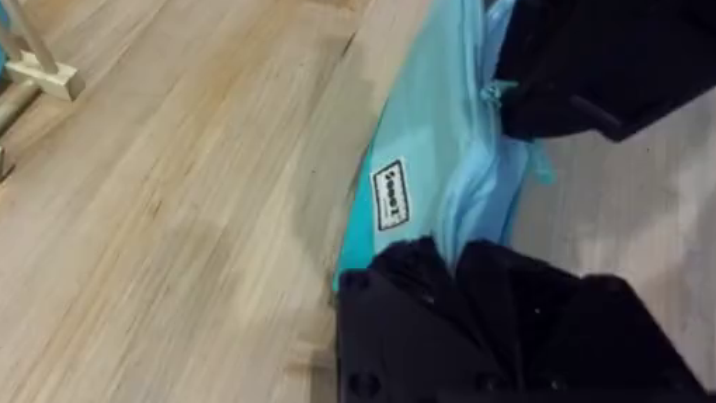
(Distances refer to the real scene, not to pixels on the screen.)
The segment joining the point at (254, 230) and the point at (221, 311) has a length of 1.9 in.
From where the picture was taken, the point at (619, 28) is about 5.8 in away.
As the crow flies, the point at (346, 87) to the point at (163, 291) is 6.8 in.
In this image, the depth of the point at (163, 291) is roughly 10.0 in.
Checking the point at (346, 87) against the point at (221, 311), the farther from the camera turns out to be the point at (346, 87).
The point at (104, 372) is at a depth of 9.1 in.
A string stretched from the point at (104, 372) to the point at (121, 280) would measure 1.8 in.
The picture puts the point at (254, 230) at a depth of 10.9 in.
